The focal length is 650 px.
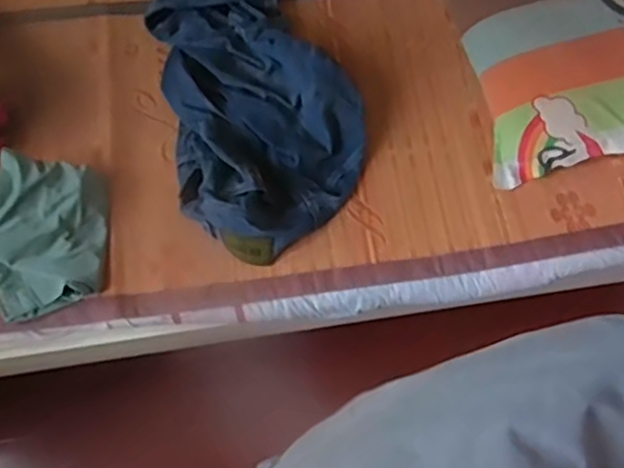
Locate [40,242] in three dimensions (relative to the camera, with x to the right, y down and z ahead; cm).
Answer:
(-41.8, 1.4, 102.1)

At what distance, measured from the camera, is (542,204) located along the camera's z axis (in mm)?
1064

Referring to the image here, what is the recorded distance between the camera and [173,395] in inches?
61.59

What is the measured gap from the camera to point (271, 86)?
1.110 meters

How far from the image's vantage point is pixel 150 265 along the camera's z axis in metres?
1.043

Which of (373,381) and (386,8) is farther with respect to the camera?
(373,381)

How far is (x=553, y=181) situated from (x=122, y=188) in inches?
28.40

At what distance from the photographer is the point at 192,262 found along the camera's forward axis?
1044 mm

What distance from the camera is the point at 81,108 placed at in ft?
3.786

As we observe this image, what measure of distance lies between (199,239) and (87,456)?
0.788 meters

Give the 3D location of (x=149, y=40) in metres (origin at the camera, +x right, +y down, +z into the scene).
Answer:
(-0.293, -0.350, 1.207)

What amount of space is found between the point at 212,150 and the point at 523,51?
0.539 metres

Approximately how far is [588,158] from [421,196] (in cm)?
27.5

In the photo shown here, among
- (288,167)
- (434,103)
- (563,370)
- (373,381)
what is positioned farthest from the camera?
(373,381)

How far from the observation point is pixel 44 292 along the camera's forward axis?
988 mm

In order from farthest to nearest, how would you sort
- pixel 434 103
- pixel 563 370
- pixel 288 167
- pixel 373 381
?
1. pixel 373 381
2. pixel 434 103
3. pixel 288 167
4. pixel 563 370

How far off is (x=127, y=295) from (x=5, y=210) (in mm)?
223

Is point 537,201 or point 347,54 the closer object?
point 537,201

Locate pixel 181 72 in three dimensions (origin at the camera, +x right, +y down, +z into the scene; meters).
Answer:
(-0.218, -0.271, 1.117)

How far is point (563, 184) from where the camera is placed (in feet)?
3.541

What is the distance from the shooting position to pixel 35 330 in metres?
1.023

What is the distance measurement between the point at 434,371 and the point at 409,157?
767mm

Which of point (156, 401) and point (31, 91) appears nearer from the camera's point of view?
point (31, 91)
